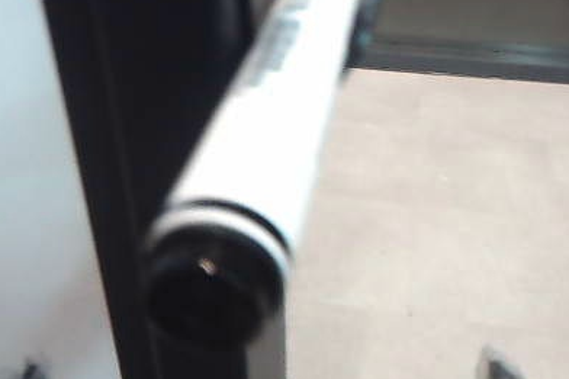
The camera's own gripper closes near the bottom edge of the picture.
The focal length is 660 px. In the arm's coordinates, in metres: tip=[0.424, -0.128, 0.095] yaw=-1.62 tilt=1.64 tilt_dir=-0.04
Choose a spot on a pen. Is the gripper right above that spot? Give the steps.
Pen: pixel (269, 99)
Going straight down, the gripper lands at: (265, 374)
Gap right in the picture ~ 0.001 m
Gap up in the picture ~ 0.008 m
Picture right, in the arm's axes = (cos(yaw), sin(yaw)) = (cos(-1.62), sin(-1.62)) = (-0.049, -0.999)
Picture up, in the arm's axes = (-sin(yaw), cos(yaw)) = (0.999, -0.049)
Move = gap right * picture right + gap up * picture up = 0.001 * (-0.049, -0.999) + 0.008 * (0.999, -0.049) = (0.008, -0.001) m
New position = tip + move = (0.424, -0.128) + (0.008, -0.001) = (0.432, -0.129) m
Length of the move = sqrt(0.008**2 + (-0.001)**2) = 0.008 m
Lined up (within 0.02 m)? 0.008 < 0.02, so yes
